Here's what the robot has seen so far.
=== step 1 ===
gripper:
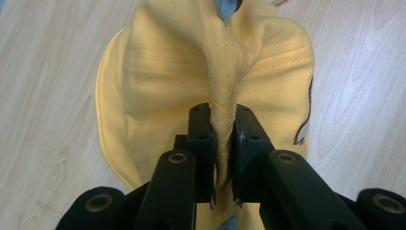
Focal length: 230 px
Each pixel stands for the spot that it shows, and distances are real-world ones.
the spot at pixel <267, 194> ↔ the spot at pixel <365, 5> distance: 0.269 meters.
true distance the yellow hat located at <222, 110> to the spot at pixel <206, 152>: 0.019 meters.
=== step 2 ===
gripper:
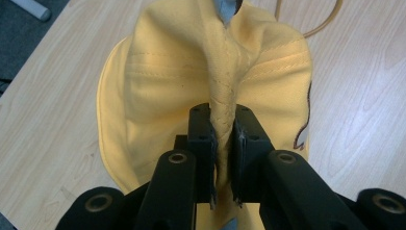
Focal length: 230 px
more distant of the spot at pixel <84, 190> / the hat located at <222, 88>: The spot at pixel <84, 190>.
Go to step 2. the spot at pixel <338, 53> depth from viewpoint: 0.288 meters.
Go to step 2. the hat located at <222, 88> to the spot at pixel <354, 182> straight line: 0.246 meters.
